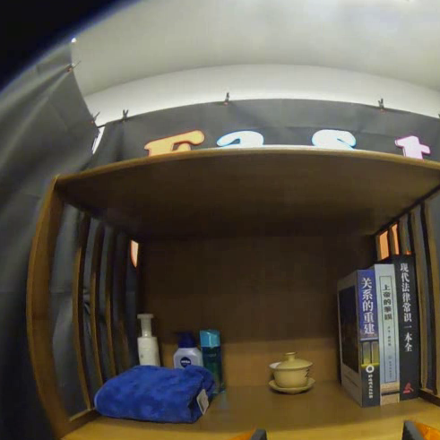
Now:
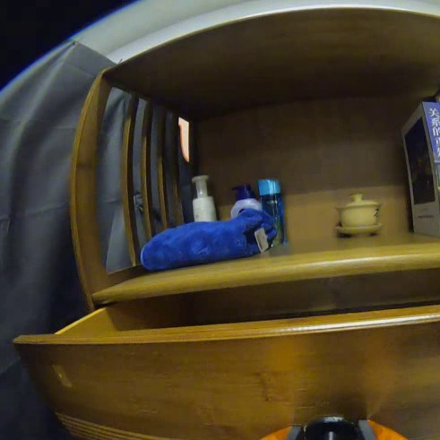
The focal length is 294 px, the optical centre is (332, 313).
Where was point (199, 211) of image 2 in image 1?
[144, 351]
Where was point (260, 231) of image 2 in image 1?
[201, 394]
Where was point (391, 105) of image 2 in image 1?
[332, 244]
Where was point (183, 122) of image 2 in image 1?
[132, 243]
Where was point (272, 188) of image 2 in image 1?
[213, 340]
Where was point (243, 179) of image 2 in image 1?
[185, 322]
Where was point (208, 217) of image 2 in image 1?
[152, 359]
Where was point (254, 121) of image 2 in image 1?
[200, 259]
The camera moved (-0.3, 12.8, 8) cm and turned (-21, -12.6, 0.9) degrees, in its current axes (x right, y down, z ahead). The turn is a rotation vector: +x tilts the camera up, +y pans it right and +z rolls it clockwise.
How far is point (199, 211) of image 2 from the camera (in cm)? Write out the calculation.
In image 1: (144, 351)
Lens distortion: too large to triangulate
Depth by eye ≈ 52.5 cm
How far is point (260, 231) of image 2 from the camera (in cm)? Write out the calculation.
In image 1: (201, 394)
Lens distortion: too large to triangulate
Depth by eye ≈ 43.3 cm
